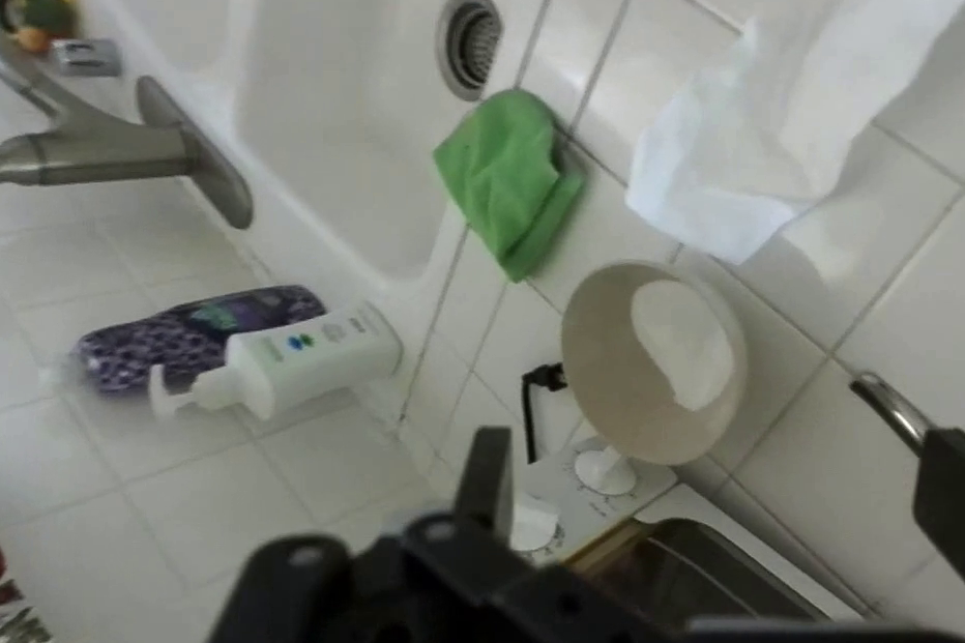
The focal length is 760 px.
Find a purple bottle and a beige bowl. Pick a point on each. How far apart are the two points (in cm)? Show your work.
Purple bottle: pixel (173, 339), depth ≈ 68.1 cm
Beige bowl: pixel (661, 432), depth ≈ 46.4 cm
Gap across the image ≈ 41.8 cm
Depth gap = 68.1 - 46.4 = 21.7 cm
Distance = √(gap across the image² + depth gap²) = √(41.8² + 21.7²) = 47.1 cm
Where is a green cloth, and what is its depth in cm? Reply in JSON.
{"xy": [514, 194], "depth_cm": 51.6}
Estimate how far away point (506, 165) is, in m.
0.521
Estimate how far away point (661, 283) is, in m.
0.460
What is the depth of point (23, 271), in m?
0.746
